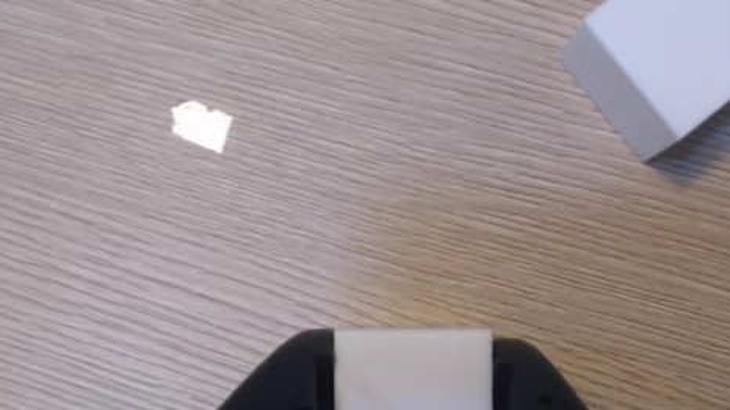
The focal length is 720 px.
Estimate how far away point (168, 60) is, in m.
0.152
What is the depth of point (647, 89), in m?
0.134
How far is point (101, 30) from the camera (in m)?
0.152
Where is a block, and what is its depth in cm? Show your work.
Position in the image: (411, 407)
Edge pixels: (334, 407), (492, 407)
Size in the image = 492 - 334 = 158 px
True size ~ 2.7 cm
Depth = focal length * true size / size in the image = 720 * 2.7 / 158 = 12.3 cm
